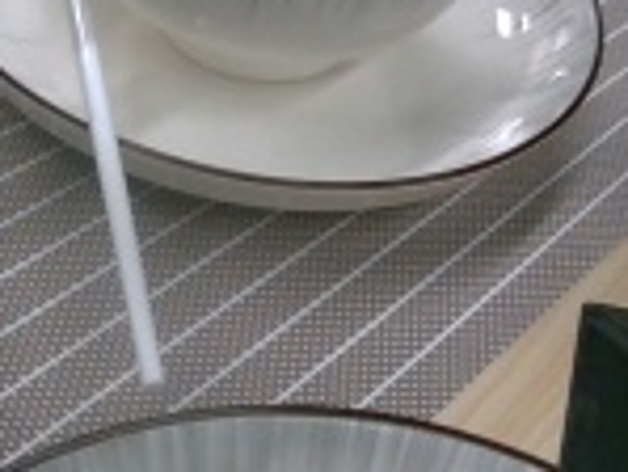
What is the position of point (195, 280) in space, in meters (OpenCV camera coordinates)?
(-0.028, 0.011, 0.213)

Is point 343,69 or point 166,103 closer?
point 166,103

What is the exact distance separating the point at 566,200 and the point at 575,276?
27 mm

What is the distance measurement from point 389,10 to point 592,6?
8.0 centimetres

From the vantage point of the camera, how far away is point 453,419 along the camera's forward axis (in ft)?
0.669

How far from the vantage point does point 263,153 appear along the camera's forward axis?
0.235m

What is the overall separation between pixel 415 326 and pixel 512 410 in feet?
0.095

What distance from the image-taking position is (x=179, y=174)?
197 millimetres

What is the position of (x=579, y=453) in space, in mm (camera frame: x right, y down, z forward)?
(28, 23, 99)

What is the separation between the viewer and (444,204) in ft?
0.818

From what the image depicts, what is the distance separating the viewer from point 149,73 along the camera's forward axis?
0.809 ft

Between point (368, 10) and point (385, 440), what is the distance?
3.99 inches

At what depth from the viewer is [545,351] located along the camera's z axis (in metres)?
0.223

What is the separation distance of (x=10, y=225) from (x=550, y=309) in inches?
5.21

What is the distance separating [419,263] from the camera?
9.16 inches

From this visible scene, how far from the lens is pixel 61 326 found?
0.645 ft

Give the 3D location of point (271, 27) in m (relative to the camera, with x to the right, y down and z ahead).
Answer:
(-0.010, -0.046, 0.208)

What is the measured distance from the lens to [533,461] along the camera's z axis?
15.2cm
